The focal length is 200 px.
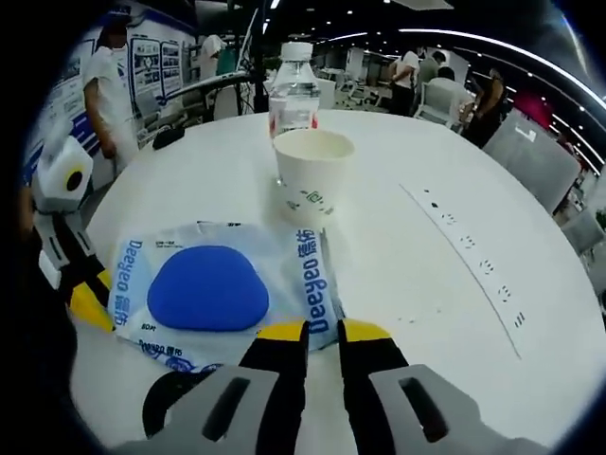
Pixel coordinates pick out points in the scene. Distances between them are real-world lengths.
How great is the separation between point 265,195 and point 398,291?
18.5 centimetres

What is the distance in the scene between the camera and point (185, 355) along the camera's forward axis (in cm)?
10.2

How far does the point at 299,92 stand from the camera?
0.543ft

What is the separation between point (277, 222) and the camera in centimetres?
21.1

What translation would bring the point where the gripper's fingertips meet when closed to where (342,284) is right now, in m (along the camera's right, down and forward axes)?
(0.008, -0.011, 0.040)

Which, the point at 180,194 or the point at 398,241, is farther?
the point at 180,194

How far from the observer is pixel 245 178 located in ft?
0.872

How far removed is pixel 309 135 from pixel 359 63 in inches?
212.62

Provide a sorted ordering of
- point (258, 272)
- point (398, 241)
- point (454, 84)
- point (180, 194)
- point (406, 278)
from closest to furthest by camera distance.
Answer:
point (258, 272), point (406, 278), point (398, 241), point (180, 194), point (454, 84)

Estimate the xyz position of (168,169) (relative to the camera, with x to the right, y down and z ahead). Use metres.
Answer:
(-0.293, -0.122, 0.291)

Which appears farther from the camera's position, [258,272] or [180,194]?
[180,194]

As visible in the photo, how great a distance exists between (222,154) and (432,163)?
423mm

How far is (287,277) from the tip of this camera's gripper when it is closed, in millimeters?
50

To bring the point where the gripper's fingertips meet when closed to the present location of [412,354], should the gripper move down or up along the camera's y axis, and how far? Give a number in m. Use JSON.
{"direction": "down", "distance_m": 0.041}

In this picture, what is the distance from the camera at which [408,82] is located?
186.3 centimetres

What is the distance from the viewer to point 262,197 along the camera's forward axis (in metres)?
0.239

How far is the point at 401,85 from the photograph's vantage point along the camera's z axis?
1930 mm

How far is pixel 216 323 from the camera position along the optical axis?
121mm

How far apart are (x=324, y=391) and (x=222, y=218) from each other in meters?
0.199

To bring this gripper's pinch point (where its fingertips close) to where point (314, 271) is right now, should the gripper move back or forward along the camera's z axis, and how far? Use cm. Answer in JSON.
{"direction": "forward", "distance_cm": 2.3}

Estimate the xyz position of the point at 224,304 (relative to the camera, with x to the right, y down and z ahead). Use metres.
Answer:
(-0.071, 0.054, 0.131)

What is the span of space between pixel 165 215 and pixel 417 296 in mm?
307

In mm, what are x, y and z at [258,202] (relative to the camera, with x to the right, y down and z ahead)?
(-75, -36, 232)

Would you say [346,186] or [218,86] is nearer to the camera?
[346,186]

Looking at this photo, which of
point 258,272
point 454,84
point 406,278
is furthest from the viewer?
point 454,84

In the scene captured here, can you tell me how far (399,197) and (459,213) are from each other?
105 millimetres

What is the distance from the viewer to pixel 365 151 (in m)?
0.356
